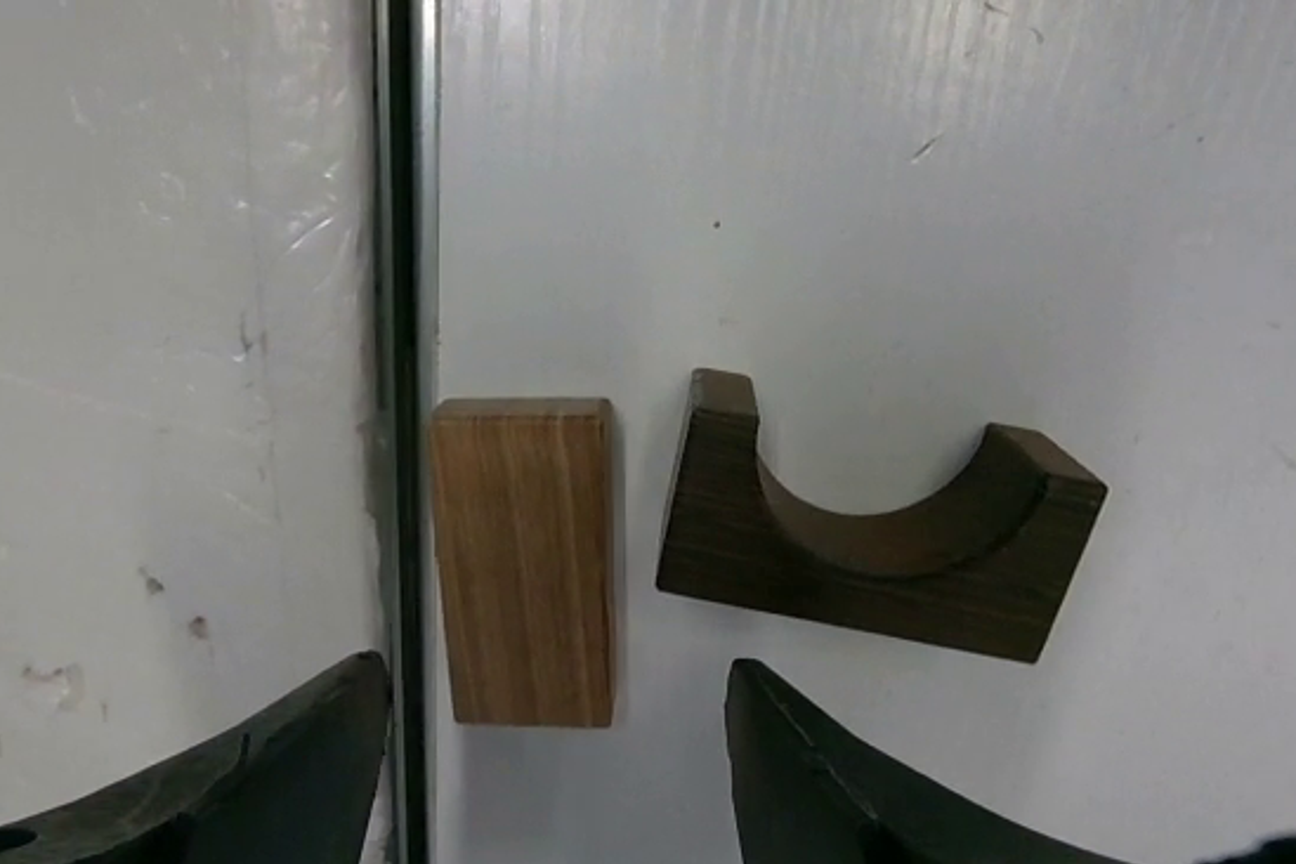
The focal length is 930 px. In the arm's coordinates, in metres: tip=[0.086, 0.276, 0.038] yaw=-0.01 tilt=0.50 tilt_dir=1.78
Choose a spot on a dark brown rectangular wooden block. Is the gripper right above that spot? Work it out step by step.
Dark brown rectangular wooden block: at (522, 466)
Where the gripper would land: (567, 630)
Error right in the picture ≈ -0.007 m
Error up in the picture ≈ 0.030 m
Picture right, in the arm's axes = (cos(yaw), sin(yaw)) = (cos(-0.01), sin(-0.01)) = (1.000, -0.010)
Picture up, in the arm's axes = (-sin(yaw), cos(yaw)) = (0.010, 1.000)
Move = error right · picture right + error up · picture up = -0.007 · (1.000, -0.010) + 0.030 · (0.010, 1.000) = (-0.007, 0.030) m
New position = tip + move = (0.086, 0.276) + (-0.007, 0.030) = (0.079, 0.306) m
Length of the move = √((-0.007)² + 0.030²) = 0.031 m
Lined up (within 0.02 m)? 0.031 ≥ 0.02, so no
